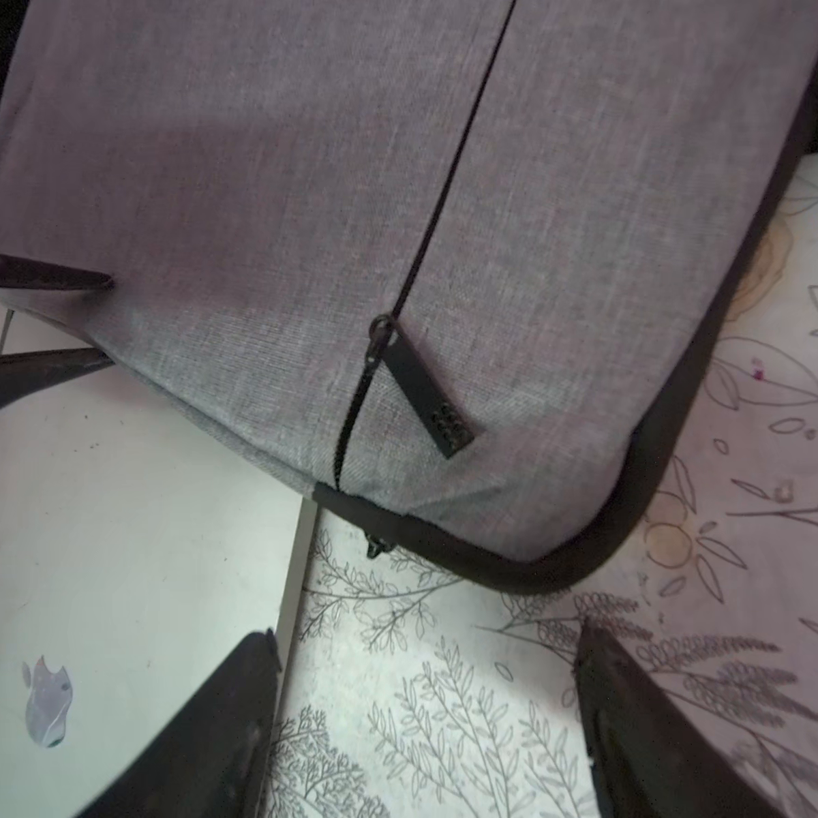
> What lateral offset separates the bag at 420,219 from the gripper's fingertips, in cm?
Left: 0.2 centimeters.
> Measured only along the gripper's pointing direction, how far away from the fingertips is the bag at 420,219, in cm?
6.1 centimeters.
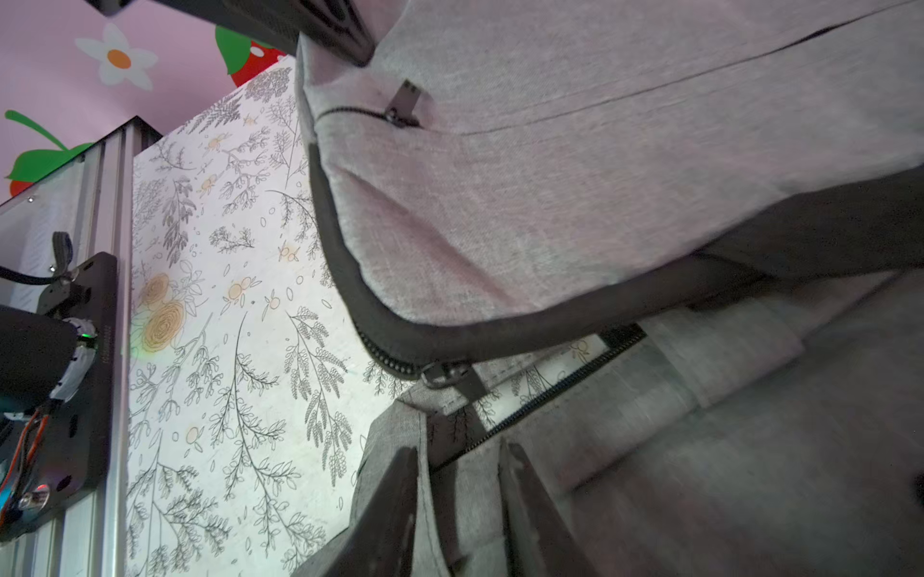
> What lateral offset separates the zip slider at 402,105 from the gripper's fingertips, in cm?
Left: 2.1 centimeters.
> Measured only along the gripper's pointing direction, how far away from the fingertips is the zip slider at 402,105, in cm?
7.4 centimeters.
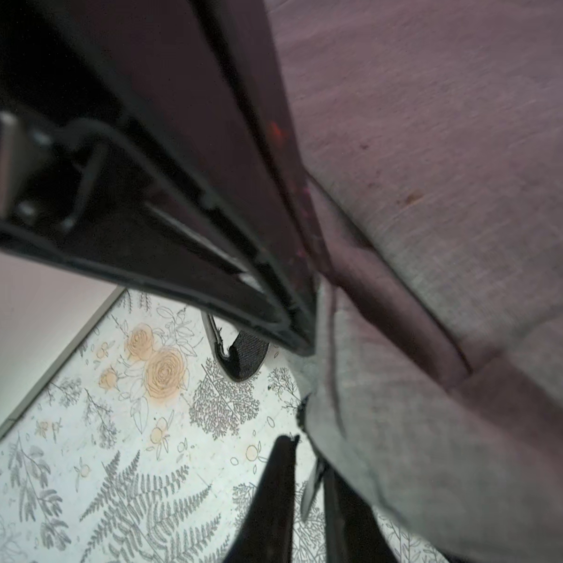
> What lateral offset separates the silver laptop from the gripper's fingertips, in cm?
Left: 30.1 centimeters.
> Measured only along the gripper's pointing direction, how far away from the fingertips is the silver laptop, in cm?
21.0 centimeters.
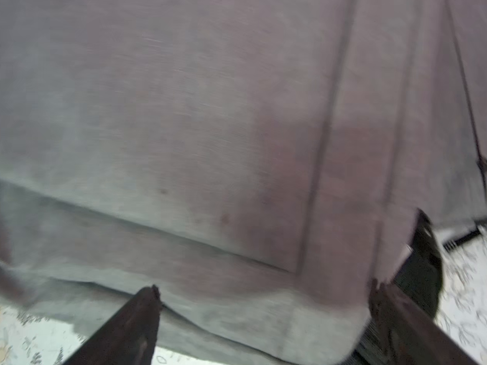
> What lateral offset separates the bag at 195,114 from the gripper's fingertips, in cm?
Left: 3.7 centimeters.
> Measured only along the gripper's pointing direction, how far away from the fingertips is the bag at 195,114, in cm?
6.3 centimeters.
